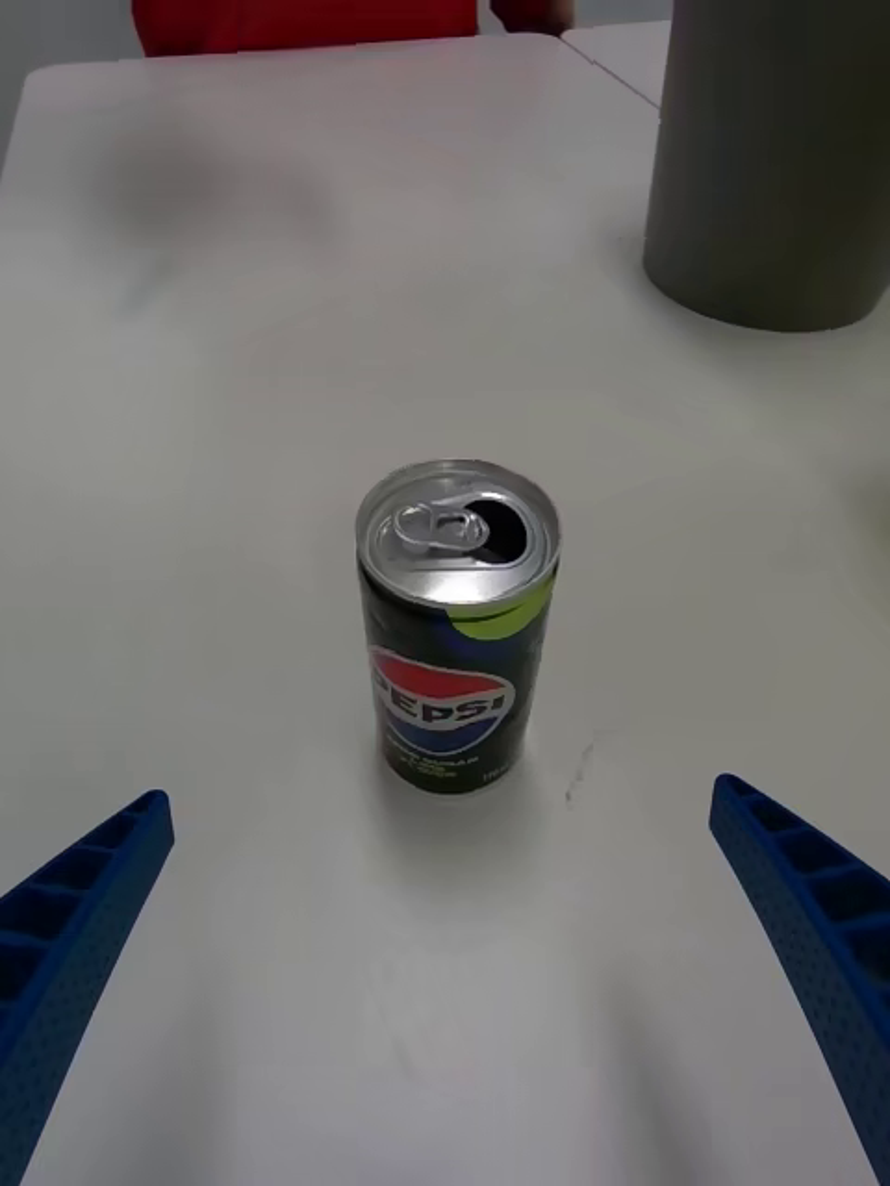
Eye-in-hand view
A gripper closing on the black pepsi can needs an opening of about 4.7cm.
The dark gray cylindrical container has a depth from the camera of 38.5cm.
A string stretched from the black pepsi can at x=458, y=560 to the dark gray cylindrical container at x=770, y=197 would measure 34.0cm.
